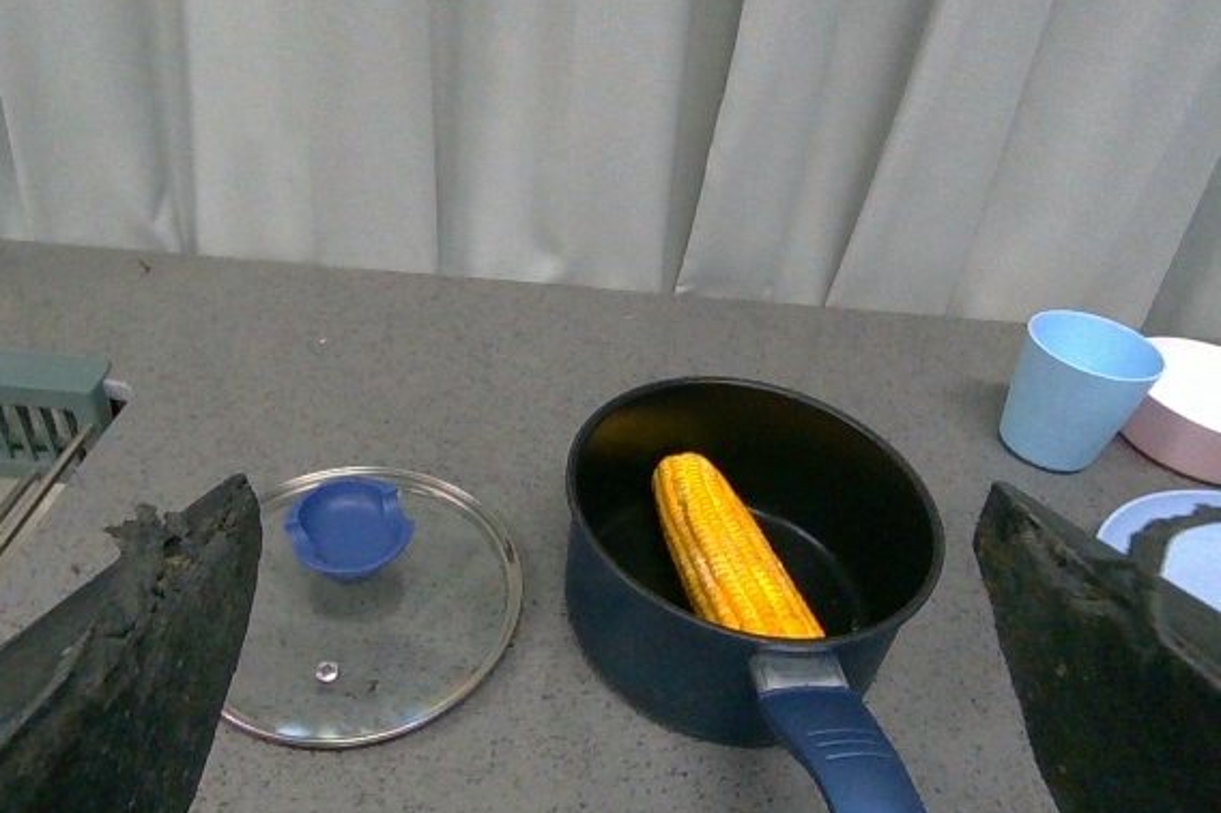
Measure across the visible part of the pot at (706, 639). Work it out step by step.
Physical size ≈ 15.0 cm
Edges: (570, 614), (910, 616)
Apparent size = √((910 − 570)² + (616 − 614)²) = 340 px
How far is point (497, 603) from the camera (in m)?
0.434
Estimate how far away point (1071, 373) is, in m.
0.513
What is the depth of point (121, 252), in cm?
72.2
